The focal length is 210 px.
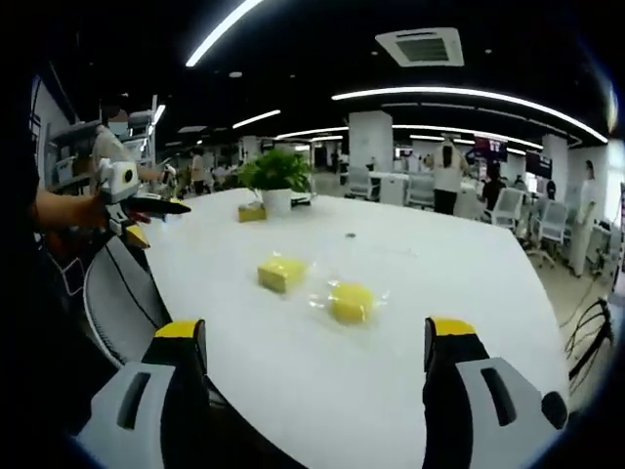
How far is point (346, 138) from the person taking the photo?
17.167 ft

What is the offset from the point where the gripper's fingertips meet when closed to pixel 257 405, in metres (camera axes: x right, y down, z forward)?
(-0.082, 0.160, 0.054)

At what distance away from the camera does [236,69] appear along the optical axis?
7.978 ft

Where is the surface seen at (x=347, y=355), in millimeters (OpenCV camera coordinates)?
(49, 182, 263)

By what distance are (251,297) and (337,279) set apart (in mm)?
194

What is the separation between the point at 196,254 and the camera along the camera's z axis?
59.4cm

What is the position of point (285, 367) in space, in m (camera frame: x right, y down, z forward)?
(-0.040, 0.192, 0.243)

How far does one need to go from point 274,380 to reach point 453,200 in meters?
2.923

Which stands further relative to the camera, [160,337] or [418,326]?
[418,326]

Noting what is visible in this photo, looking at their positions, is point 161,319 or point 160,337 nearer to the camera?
point 160,337

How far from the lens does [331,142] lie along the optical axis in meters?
5.291

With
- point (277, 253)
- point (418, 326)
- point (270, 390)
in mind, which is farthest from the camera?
point (277, 253)

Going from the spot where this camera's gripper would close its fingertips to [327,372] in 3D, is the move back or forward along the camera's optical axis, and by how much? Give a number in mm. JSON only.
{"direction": "forward", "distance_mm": 107}

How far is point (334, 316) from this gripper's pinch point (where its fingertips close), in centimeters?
24.2

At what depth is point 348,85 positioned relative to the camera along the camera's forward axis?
3.309 m

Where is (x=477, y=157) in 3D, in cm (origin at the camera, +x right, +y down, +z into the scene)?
(249.3, -112.8, 228.7)

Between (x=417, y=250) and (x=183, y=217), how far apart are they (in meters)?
1.214

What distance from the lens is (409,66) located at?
7.096 feet

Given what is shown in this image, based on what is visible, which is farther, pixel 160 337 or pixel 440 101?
pixel 440 101

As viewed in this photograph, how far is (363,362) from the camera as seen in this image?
24.6cm

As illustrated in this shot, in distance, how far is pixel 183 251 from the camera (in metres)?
0.614

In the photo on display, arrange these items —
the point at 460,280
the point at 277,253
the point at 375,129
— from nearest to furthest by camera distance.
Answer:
1. the point at 460,280
2. the point at 277,253
3. the point at 375,129

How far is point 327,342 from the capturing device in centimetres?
29.0

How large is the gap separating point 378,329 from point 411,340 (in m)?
0.061

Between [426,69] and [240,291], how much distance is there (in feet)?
12.262

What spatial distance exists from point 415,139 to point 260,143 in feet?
14.556

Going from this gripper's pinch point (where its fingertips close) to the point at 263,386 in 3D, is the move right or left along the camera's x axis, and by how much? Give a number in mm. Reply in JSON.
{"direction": "left", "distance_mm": 79}
